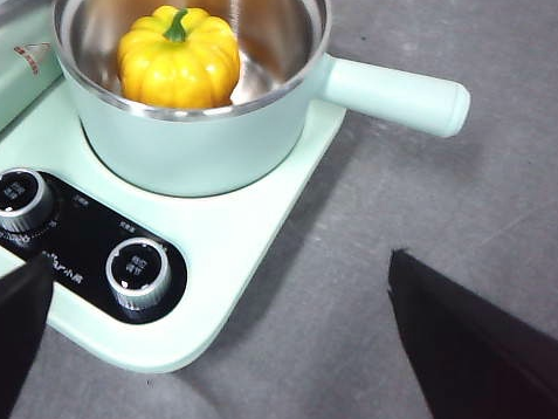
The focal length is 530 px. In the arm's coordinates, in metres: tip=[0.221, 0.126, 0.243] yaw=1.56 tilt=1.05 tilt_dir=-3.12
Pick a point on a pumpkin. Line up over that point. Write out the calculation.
Pumpkin: at (178, 57)
Spot straight below the gripper: below the image
Gap right in the image ≈ -0.031 m
Gap up in the image ≈ 0.189 m
Image right, in the arm's axes = (cos(yaw), sin(yaw)) = (cos(1.56), sin(1.56)) = (0.011, 1.000)
Image up, in the arm's axes = (-sin(yaw), cos(yaw)) = (-1.000, 0.011)
Move = gap right × image right + gap up × image up = -0.031 × (0.011, 1.000) + 0.189 × (-1.000, 0.011) = (-0.189, -0.029) m
Goal = tip + move = (0.221, 0.126) + (-0.189, -0.029) = (0.032, 0.097) m
Length of the move = √((-0.189)² + (-0.029)²) = 0.191 m
Already lined up (within 0.02 m)? 0.191 ≥ 0.02, so no
